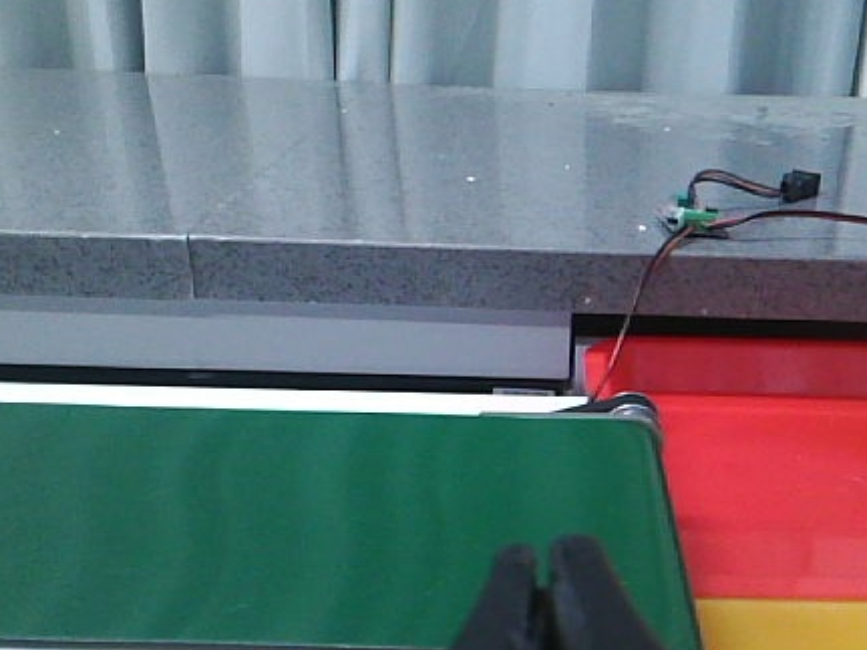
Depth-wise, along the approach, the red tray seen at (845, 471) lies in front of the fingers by 36.9cm.
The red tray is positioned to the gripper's right.
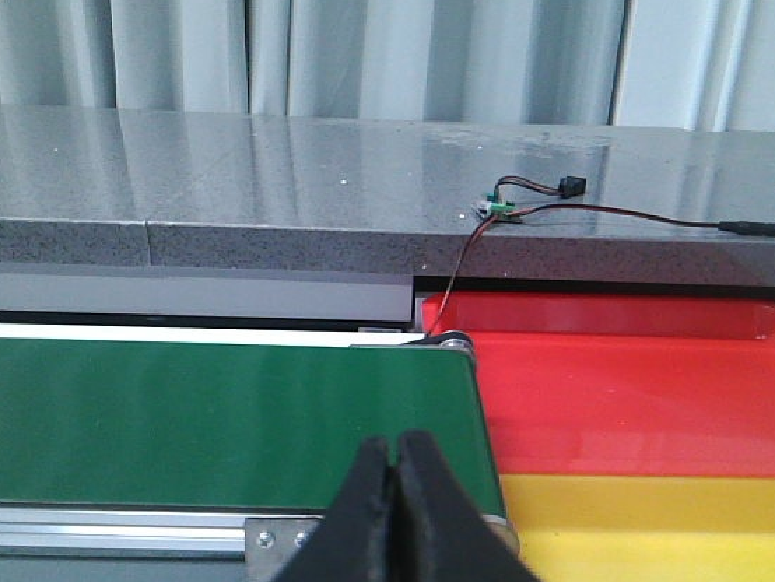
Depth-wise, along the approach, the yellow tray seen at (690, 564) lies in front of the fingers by 19.0cm.
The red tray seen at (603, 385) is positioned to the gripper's right.
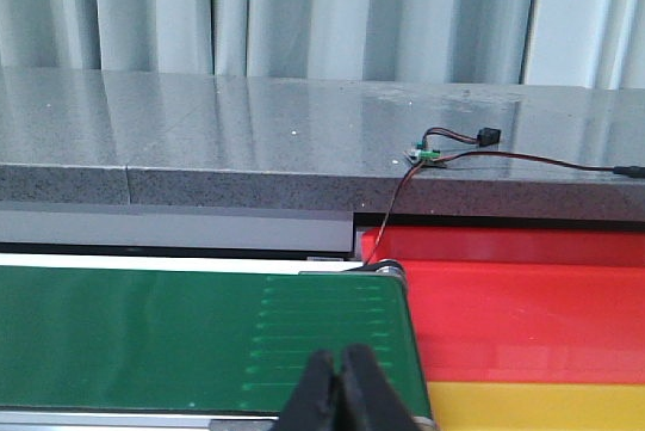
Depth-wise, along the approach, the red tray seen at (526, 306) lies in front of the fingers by 37.2cm.
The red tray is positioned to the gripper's right.
